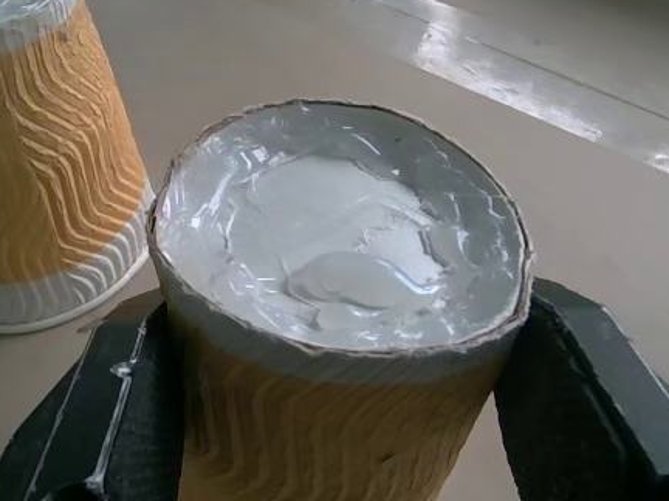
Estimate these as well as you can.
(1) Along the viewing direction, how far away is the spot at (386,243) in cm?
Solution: 9.0 centimetres.
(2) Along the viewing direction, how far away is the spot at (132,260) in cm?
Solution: 18.5 centimetres.
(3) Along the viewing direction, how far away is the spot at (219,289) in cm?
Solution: 7.9 centimetres.
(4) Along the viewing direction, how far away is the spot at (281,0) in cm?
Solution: 29.6 centimetres.
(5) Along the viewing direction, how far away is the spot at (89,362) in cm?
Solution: 7.5 centimetres.
